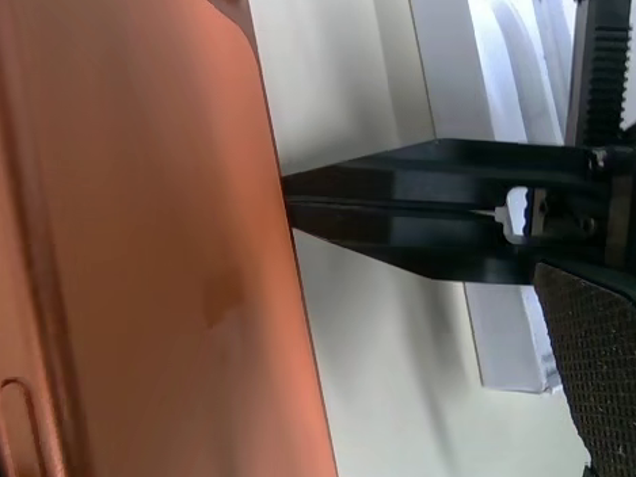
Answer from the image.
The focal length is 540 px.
i need the depth for the spot at pixel [415, 91]
Use inches. Just the number. 7.9
how far apart the spot at pixel [459, 4] and the spot at pixel [583, 159]
Use inches. Just the number. 3.6
Is the spot at pixel [541, 231] further away from the camera than the spot at pixel [204, 100]? Reply YES or NO. YES.
Work out how far the spot at pixel [459, 4] is from the camera's viewpoint. Use inches. Just the number. 7.7
Find the depth of the spot at pixel [324, 33]. Use inches. Just the number. 6.6
Need depth of the spot at pixel [583, 159] from the camera. Use inches. Just the number. 5.2
